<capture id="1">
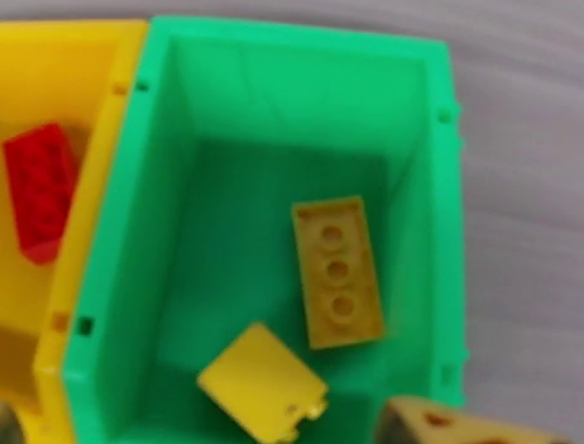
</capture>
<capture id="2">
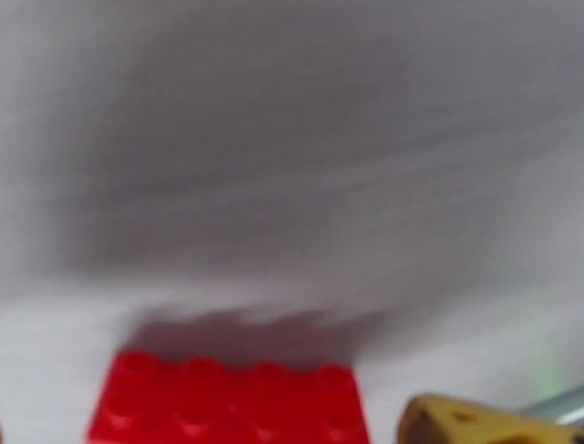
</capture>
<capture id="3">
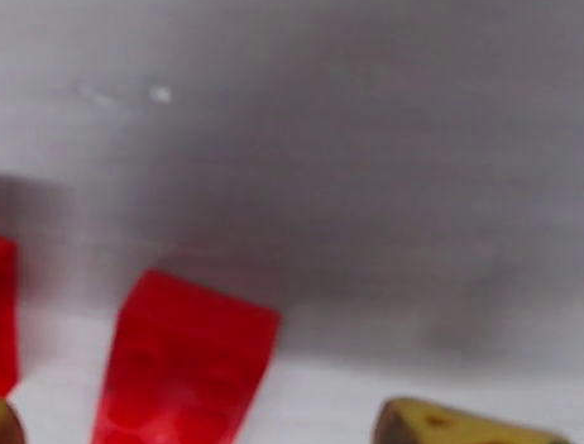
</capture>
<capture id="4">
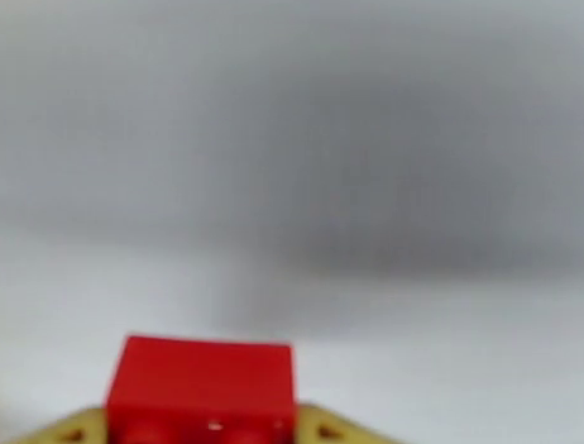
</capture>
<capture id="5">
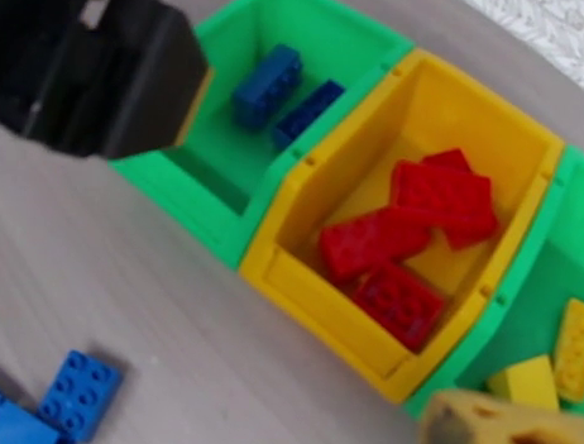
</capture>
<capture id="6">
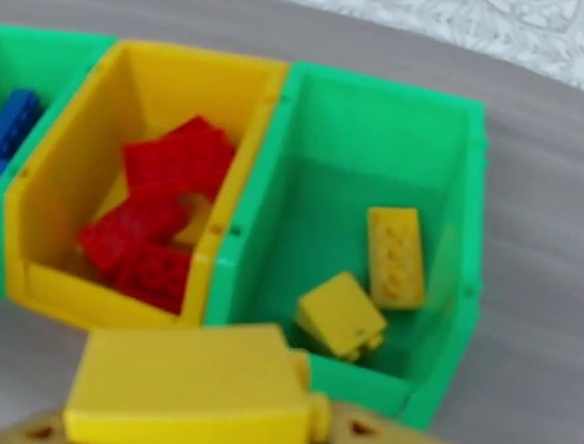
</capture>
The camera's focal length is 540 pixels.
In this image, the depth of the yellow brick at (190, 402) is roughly 8 cm.
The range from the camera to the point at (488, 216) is 35 cm.
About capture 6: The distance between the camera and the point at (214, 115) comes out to 35 cm.
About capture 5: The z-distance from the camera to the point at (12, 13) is 14 cm.
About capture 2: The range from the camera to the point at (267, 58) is 10 cm.
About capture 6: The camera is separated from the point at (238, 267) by 24 cm.
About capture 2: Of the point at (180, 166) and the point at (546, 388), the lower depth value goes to the point at (180, 166).
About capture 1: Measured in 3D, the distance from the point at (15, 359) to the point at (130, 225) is 11 cm.
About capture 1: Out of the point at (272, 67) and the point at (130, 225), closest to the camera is the point at (130, 225).
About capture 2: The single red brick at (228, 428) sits 10 cm from the camera.
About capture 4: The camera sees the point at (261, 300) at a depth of 18 cm.
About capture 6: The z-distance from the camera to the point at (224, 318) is 24 cm.
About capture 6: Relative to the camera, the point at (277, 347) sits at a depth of 9 cm.
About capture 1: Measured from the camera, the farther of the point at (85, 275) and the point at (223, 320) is the point at (223, 320).
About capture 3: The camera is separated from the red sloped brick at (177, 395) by 10 cm.
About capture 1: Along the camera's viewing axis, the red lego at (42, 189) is 23 cm out.
